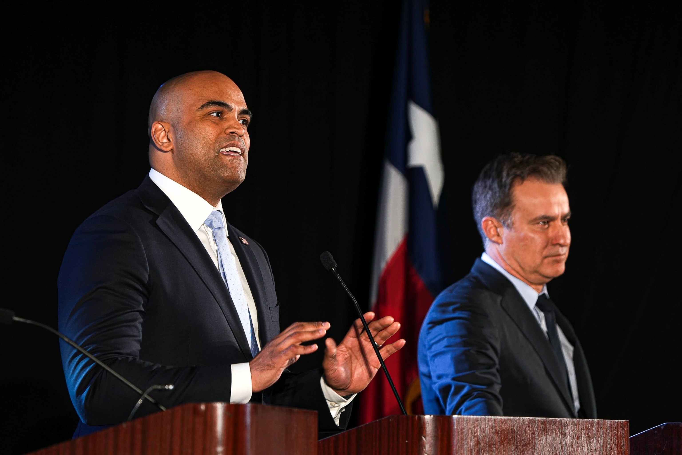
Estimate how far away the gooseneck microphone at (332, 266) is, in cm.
682.4
